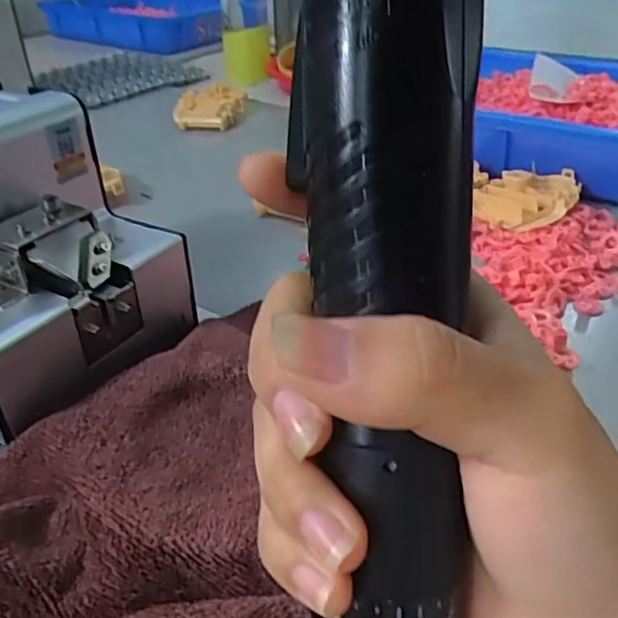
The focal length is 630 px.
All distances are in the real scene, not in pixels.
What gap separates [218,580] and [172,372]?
0.10 metres

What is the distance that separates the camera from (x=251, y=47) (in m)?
0.99

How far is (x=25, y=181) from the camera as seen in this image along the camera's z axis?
12.31 inches

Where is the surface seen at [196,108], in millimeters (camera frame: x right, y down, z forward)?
(-133, -236, 744)

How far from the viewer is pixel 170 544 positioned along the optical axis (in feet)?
0.68

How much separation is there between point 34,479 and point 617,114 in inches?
21.83

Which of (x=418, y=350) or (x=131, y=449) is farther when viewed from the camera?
(x=131, y=449)

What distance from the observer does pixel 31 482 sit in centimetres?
25.4

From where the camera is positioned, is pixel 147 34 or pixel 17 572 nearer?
pixel 17 572

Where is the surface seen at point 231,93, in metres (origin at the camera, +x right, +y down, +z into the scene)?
(-0.095, -0.266, 0.778)

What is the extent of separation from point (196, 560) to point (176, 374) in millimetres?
94

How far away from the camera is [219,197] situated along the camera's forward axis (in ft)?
1.84

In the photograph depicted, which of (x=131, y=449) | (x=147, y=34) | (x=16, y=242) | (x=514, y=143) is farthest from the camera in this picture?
(x=147, y=34)

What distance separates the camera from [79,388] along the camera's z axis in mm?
292

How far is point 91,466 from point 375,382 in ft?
0.53

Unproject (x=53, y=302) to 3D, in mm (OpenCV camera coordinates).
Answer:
(-112, -3, 278)

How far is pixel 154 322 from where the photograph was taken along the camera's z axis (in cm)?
34.6

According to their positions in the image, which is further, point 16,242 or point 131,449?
point 16,242

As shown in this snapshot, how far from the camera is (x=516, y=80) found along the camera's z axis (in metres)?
0.67

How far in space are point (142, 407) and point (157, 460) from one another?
0.095 feet

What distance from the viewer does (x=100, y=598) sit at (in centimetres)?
21.2

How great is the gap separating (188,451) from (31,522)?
0.202 ft

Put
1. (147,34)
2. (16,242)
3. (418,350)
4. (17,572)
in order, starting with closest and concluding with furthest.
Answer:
(418,350) < (17,572) < (16,242) < (147,34)
